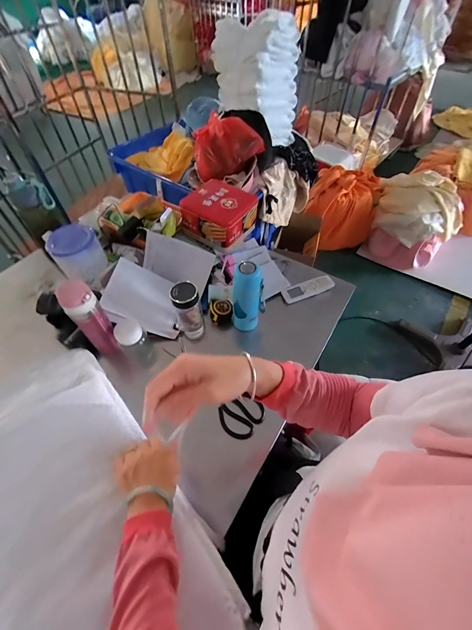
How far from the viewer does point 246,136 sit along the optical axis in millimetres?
1042

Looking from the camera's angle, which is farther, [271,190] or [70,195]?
[70,195]

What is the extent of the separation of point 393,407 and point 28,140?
8.222 ft

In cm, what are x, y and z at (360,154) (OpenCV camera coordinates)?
(100.0, -128.8, 224.5)

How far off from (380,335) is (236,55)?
5.004ft

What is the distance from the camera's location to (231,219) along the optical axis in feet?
2.62

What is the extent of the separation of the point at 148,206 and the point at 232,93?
2.485 ft

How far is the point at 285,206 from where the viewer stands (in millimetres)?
1433

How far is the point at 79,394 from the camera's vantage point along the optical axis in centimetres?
48.7

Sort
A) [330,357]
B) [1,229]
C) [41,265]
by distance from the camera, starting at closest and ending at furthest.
1. [41,265]
2. [330,357]
3. [1,229]

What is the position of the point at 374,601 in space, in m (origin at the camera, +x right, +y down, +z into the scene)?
(0.080, 0.165, 0.160)

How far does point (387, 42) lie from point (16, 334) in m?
2.60

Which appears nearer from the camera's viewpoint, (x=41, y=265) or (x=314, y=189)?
(x=41, y=265)

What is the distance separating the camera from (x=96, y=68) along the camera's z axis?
1973mm

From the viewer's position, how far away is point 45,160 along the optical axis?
6.306 feet

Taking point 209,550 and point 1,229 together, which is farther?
point 1,229

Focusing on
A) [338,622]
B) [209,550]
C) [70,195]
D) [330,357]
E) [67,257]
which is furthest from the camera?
[70,195]

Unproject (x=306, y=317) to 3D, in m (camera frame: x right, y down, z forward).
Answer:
(0.217, 0.008, 0.855)

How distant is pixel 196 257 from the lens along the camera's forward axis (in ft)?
2.61

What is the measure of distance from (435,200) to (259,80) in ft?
4.40

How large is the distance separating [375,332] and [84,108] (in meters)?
2.63

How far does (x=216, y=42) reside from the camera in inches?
45.02

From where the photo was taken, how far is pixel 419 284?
6.234 feet
